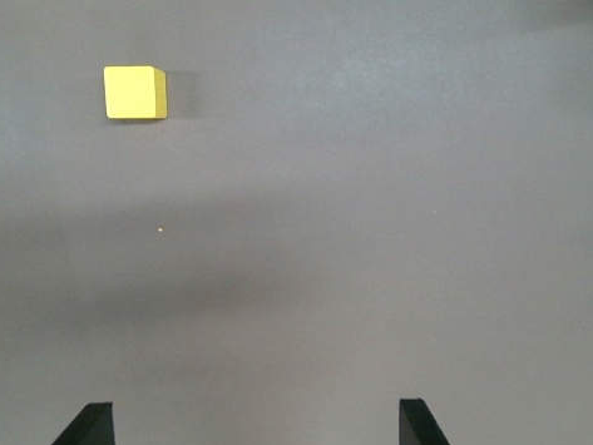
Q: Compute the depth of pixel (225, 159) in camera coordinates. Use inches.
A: 21 inches
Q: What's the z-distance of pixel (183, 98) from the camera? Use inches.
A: 21 inches
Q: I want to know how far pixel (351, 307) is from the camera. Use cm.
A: 57 centimetres
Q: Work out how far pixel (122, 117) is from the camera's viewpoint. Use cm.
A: 48 centimetres
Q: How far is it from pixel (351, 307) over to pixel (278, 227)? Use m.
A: 0.13 metres
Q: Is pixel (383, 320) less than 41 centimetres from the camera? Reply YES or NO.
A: NO
